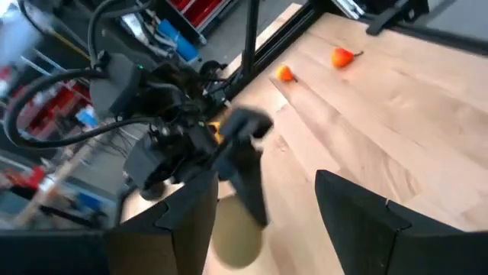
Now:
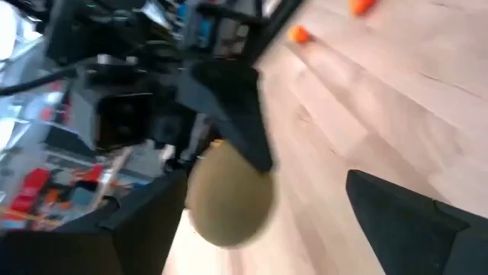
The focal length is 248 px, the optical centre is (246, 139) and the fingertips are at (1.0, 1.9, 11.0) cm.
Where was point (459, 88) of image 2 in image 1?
[414, 142]
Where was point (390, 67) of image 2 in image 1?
[360, 116]
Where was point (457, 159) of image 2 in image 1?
[410, 197]
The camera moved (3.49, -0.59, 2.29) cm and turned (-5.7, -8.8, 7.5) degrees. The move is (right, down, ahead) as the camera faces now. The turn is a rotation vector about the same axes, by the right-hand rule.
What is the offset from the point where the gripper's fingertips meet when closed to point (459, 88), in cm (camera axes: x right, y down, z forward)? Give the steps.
In image 1: (414, 142)
Lens distortion: small
Without the rotation = (414, 142) rotated by (5.7, 8.8, -7.5) degrees = (475, 88)
Parallax in x = 475 − 459 = 16 px
Pixels from centre = 475 − 246 = 229 px
Depth = (focal length × move right − pixels from centre × move ahead) / parallax = (248 × 3.49 − 229 × 2.29) / 16 = (865.52 − 524.41) / 16 = 341.11 / 16 = 21.3 cm
Right of the camera ≈ 18.6 cm
Down from the camera ≈ -4.5 cm
Offset = (right, down, depth) − fingertips = (18.6, -4.5, 21.3) − (1.0, 1.9, 11.0) = (17.6, -6.4, 10.3) cm
Would the fingertips close on that exact spot? no
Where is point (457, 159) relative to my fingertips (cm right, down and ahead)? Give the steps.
In image 1: (410, 197)
Lens distortion: small
Without the rotation = (410, 197) rotated by (5.7, 8.8, -7.5) degrees = (474, 150)
Parallax in x = 474 − 457 = 17 px
Pixels from centre = 474 − 246 = 228 px
Depth = (focal length × move right − pixels from centre × move ahead) / parallax = (248 × 3.49 − 228 × 2.29) / 17 = (865.52 − 522.12) / 17 = 343.4 / 17 = 20.2 cm
Right of the camera ≈ 17.5 cm
Down from the camera ≈ 1.6 cm
Offset = (right, down, depth) − fingertips = (17.5, 1.6, 20.2) − (1.0, 1.9, 11.0) = (16.5, -0.3, 9.2) cm
Would the fingertips close on that exact spot? no
